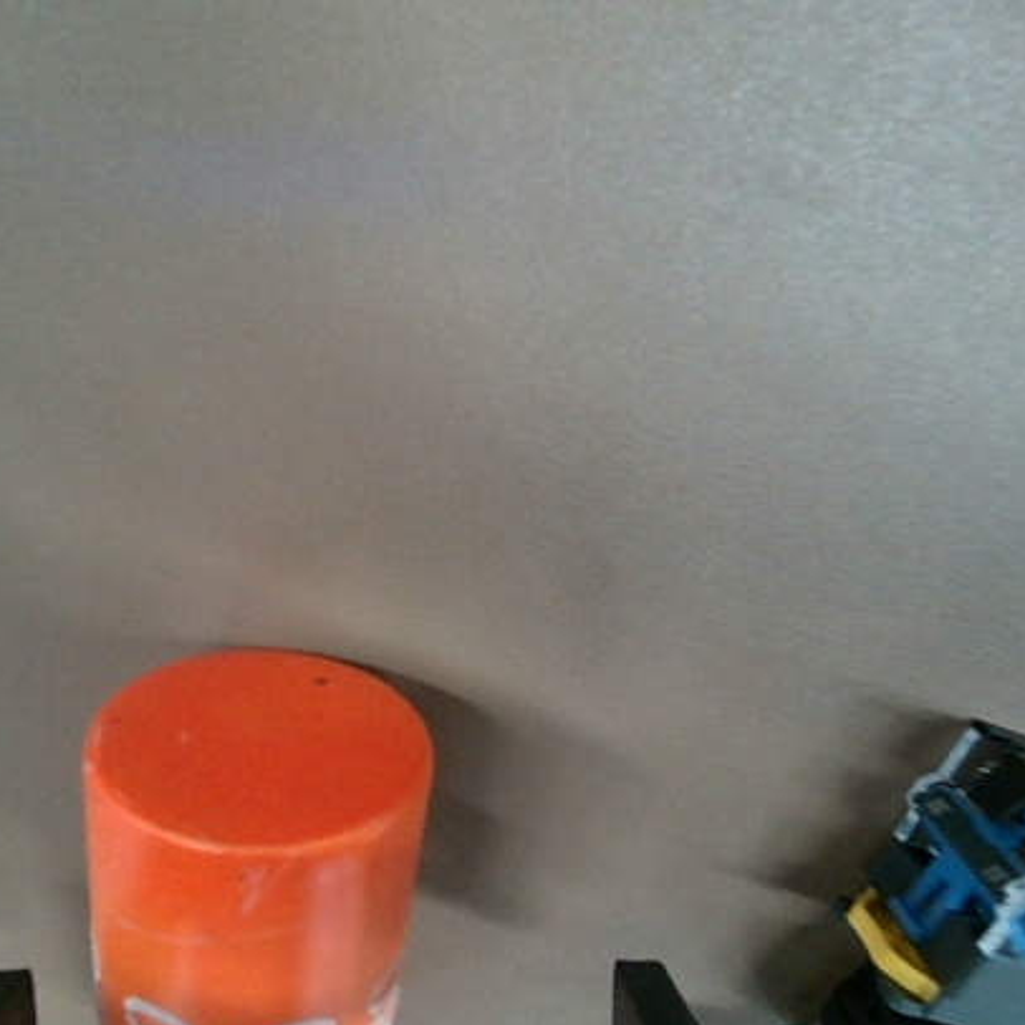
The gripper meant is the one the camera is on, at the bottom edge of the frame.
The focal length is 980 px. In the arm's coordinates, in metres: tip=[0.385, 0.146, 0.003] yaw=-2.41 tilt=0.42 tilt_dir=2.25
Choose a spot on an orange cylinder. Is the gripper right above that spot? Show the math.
Orange cylinder: pixel (258, 781)
Spot straight below the gripper: (330, 986)
Offset right in the picture ≈ -0.005 m
Offset up in the picture ≈ 0.056 m
Picture right, in the arm's axes = (cos(yaw), sin(yaw)) = (cos(-2.41), sin(-2.41)) = (-0.744, -0.668)
Picture up, in the arm's axes = (-sin(yaw), cos(yaw)) = (0.668, -0.744)
Move = offset right · picture right + offset up · picture up = -0.005 · (-0.744, -0.668) + 0.056 · (0.668, -0.744) = (0.041, -0.038) m
Goal = tip + move = (0.385, 0.146) + (0.041, -0.038) = (0.426, 0.108) m
Distance to move = √(0.041² + (-0.038)²) = 0.056 m
Lined up (within 0.02 m)? 0.056 ≥ 0.02, so no
